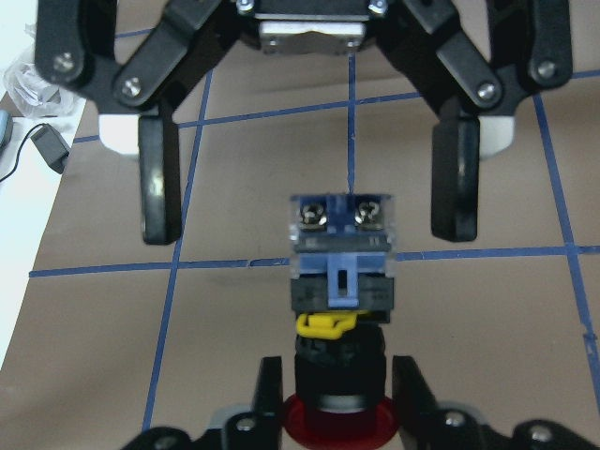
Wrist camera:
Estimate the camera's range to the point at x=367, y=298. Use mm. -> About 122 millimeters.
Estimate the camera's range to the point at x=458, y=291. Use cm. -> About 48.1 centimeters.
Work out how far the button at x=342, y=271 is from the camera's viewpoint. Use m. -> About 0.122 meters.
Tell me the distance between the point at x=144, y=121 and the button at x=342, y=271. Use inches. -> About 2.9 inches.
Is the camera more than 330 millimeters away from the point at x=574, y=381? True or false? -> True.
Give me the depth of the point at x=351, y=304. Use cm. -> About 12.2 centimeters.
